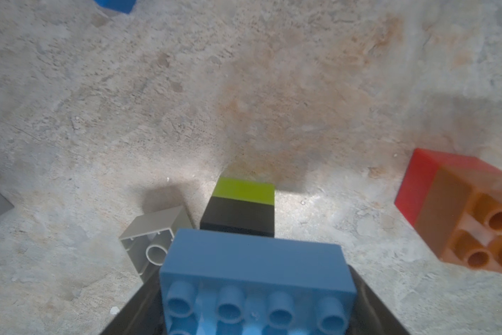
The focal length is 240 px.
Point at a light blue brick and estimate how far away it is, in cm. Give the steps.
Pixel: (245, 287)
Edges: (160, 284), (353, 284)
Size in the image = 353 − 160 = 193 px
Actual size ≈ 5.7 cm
Distance from the camera = focal length × actual size ÷ size in the image = 240 × 5.7 ÷ 193 = 7.1 cm
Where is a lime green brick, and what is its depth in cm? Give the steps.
Pixel: (231, 188)
Edges: (215, 186), (274, 194)
Size in the image = √((274 − 215)² + (194 − 186)²) = 60 px
Actual size ≈ 3.2 cm
Distance from the camera = focal length × actual size ÷ size in the image = 240 × 3.2 ÷ 60 = 12.8 cm
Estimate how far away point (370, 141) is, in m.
0.12
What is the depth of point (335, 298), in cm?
6.9
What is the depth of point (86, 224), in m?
0.16
